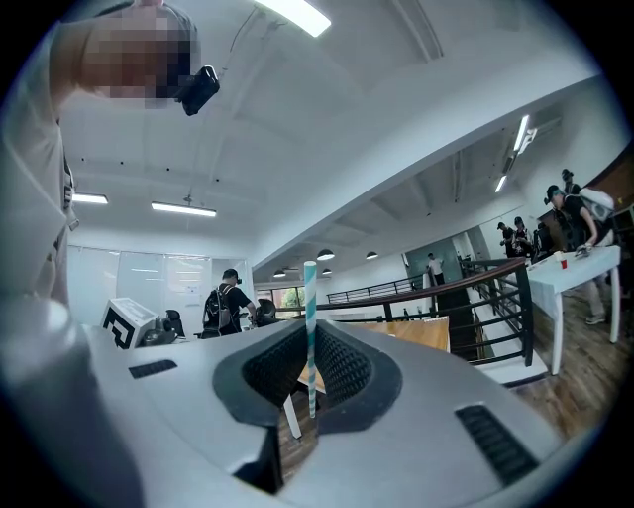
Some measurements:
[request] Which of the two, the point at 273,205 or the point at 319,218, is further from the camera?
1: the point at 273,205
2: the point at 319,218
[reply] 1
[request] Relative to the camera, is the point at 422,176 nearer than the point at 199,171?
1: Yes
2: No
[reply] 2
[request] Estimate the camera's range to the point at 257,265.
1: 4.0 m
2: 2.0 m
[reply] 1
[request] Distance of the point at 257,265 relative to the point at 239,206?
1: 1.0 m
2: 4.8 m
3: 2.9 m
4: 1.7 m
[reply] 4
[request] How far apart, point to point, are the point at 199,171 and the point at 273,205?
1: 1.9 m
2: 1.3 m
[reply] 1
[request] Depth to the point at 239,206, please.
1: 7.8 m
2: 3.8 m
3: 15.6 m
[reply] 2
